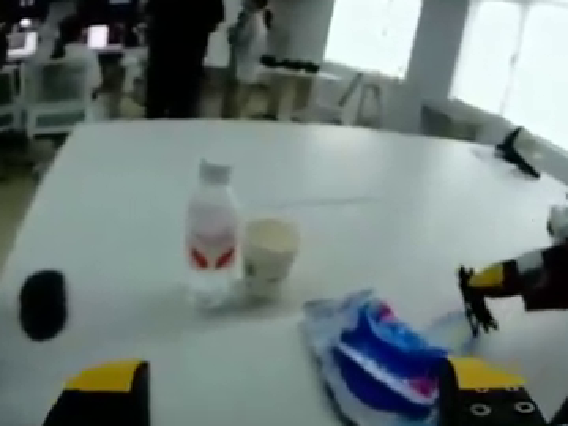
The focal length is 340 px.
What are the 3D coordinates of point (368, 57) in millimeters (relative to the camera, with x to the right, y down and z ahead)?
(1016, -1902, 3701)

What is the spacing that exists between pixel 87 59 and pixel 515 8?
327.1cm

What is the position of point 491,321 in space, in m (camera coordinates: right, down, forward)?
(0.287, 0.149, 0.384)

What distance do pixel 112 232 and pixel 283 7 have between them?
632.2cm

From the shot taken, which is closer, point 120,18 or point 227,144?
point 227,144

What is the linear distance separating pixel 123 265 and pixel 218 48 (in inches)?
213.05

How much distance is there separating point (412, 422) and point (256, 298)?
0.24m

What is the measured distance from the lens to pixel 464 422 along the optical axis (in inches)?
2.68

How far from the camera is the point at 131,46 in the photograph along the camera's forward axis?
9.323 feet

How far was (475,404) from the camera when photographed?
7.5 centimetres

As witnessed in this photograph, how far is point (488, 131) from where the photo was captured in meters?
2.39

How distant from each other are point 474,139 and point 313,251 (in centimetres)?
260.5

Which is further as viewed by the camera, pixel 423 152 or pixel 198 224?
pixel 423 152

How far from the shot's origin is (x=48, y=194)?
53.0 cm

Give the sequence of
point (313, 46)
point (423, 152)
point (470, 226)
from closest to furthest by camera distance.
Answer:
point (470, 226) < point (423, 152) < point (313, 46)

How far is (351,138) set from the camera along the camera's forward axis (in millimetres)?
1163

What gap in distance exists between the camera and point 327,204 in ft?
2.19

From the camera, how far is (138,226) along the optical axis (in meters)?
0.50

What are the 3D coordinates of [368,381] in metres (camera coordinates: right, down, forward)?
(0.083, 0.168, 0.298)

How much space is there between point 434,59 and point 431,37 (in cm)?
25.1

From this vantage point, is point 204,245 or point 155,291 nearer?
point 204,245

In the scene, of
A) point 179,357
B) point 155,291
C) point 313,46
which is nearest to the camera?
point 179,357

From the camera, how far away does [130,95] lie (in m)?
3.14
